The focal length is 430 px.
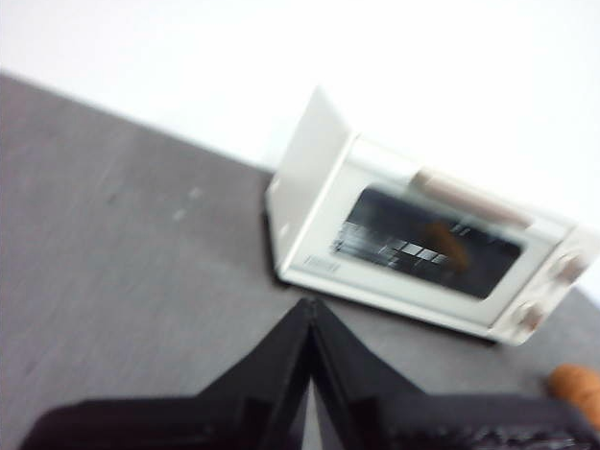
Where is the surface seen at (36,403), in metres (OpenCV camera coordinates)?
(-0.163, 0.110, 0.273)

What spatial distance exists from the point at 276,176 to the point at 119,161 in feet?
0.685

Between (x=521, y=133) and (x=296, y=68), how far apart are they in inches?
18.65

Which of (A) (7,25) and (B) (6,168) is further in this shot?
(A) (7,25)

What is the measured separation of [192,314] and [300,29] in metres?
0.504

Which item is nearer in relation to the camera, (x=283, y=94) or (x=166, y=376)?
(x=166, y=376)

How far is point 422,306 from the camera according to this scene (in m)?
0.528

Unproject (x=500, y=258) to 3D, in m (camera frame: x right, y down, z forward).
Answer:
(0.233, 0.039, 0.503)

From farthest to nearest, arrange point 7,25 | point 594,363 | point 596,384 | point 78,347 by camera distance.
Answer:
1. point 594,363
2. point 7,25
3. point 596,384
4. point 78,347

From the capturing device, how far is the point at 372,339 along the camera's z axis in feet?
1.604

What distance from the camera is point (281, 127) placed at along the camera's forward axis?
778mm

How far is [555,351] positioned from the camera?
66.9cm

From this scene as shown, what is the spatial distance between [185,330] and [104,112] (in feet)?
1.542

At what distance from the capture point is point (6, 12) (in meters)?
0.620

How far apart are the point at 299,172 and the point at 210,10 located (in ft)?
1.081

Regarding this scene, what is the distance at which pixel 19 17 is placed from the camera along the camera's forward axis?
0.626 metres

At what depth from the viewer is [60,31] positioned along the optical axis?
2.115 ft

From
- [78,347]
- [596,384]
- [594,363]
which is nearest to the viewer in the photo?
[78,347]

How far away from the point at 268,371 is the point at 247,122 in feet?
2.342

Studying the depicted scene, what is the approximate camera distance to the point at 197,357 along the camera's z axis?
359 millimetres

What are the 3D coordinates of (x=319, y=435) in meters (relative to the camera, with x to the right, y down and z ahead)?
(0.015, 0.166, 0.346)

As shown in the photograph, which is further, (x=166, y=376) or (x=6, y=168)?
(x=6, y=168)

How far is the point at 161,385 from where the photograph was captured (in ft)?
1.062
